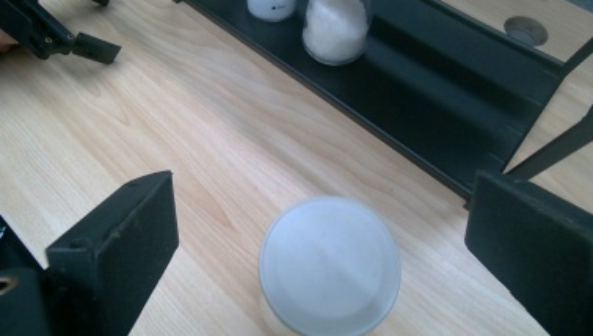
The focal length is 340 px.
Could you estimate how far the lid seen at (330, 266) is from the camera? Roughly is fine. 141 millimeters
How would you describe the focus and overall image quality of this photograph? The image is somewhat soft and grainy, although the main shapes remain clearly discernible.
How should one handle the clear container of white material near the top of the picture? It should be grasped gently around its sides and kept upright so that its contents do not spill.
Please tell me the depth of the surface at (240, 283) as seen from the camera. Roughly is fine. 269 millimeters
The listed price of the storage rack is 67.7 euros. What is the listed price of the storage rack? The listed price of the storage rack is 67.7 euros.
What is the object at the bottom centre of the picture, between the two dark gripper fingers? A container with a round, whitish lid
